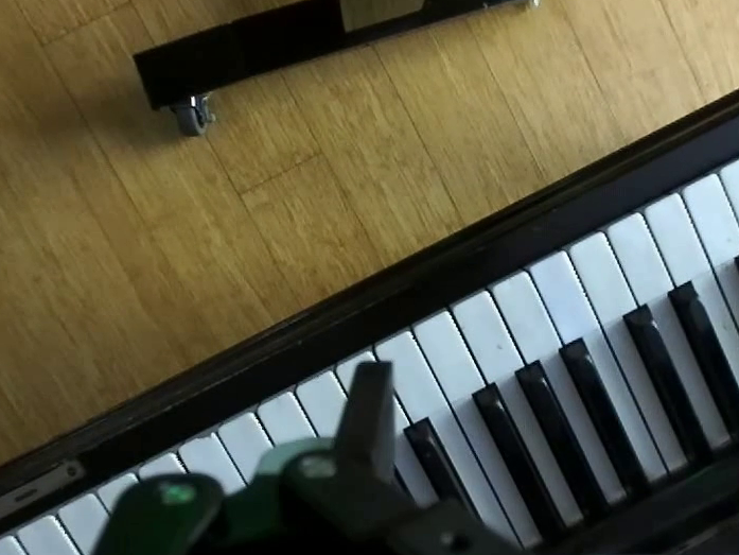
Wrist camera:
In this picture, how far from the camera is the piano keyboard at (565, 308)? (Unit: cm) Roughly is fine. 42 centimeters
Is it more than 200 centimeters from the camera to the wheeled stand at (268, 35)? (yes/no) No
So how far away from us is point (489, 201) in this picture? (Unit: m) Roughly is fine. 1.15 meters
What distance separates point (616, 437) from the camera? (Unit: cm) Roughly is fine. 42 centimeters
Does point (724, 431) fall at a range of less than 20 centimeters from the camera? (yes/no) No
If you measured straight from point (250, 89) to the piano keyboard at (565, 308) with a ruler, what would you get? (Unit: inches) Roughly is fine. 32 inches
